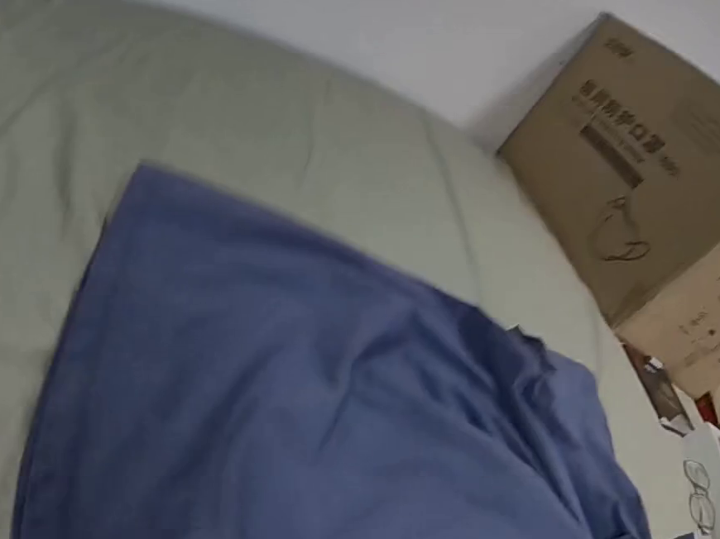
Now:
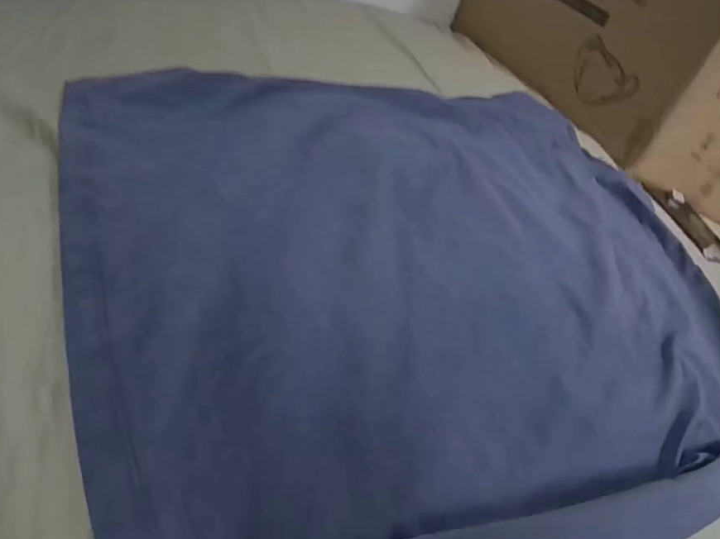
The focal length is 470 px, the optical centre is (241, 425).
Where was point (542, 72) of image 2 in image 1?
[565, 216]
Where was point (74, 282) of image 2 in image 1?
[87, 302]
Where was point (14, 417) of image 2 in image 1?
[6, 398]
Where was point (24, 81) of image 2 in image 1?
[98, 97]
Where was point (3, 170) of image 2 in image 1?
[56, 180]
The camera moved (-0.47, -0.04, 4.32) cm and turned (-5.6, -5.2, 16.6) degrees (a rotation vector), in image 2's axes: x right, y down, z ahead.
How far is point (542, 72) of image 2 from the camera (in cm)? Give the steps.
Match in image 1: (565, 216)
Lens distortion: too large to triangulate
Estimated depth: about 59.9 cm
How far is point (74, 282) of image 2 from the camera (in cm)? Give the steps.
Match in image 1: (87, 302)
Lens distortion: too large to triangulate
Estimated depth: about 21.5 cm
